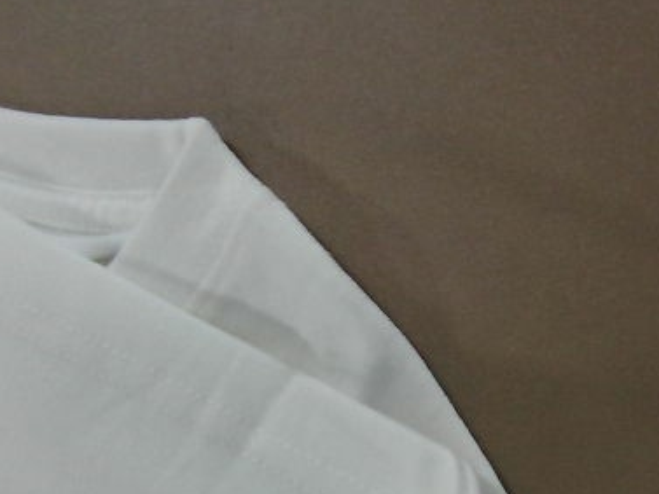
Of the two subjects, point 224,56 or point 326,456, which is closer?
point 326,456

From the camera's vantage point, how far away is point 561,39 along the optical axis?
0.18 meters

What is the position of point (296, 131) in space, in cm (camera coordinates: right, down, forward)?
(-0.8, -2.7, 19.4)

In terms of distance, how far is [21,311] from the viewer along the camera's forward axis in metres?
0.21

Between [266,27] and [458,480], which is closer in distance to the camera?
[458,480]

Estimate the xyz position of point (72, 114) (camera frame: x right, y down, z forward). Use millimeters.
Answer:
(-63, -33, 211)

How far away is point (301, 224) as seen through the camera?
19.1cm

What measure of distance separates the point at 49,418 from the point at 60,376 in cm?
1.1

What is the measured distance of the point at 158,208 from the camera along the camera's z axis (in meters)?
0.20

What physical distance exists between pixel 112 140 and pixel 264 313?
0.06 metres

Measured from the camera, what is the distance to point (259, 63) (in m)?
0.20

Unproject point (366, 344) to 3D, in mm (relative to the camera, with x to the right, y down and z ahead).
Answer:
(8, 22, 183)

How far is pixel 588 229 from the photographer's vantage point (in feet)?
0.56

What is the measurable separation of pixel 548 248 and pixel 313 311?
2.17 inches

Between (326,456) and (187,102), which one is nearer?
(326,456)

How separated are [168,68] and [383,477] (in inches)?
4.35

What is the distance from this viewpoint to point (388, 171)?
187 millimetres

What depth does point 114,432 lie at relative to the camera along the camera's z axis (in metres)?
0.20

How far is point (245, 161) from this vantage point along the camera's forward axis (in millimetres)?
197

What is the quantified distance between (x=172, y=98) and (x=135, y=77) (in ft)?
0.04
